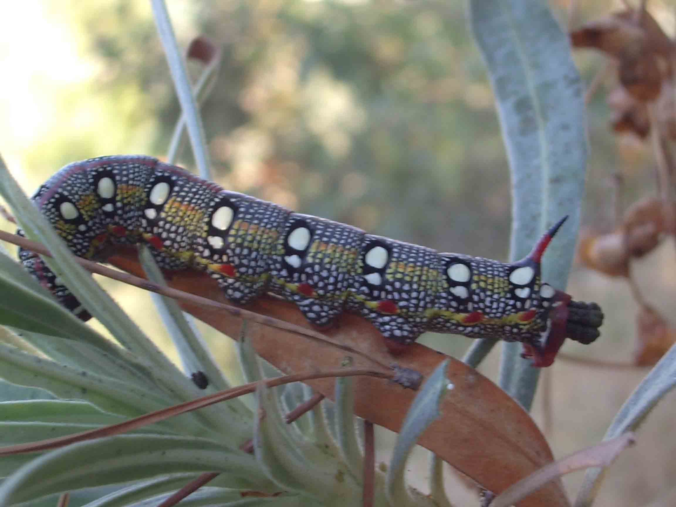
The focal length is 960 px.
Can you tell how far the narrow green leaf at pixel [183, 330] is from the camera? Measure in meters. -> 0.113
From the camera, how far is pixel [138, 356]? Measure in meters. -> 0.105
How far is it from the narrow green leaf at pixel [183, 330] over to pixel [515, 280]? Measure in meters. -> 0.044
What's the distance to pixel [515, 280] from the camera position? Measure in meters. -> 0.127
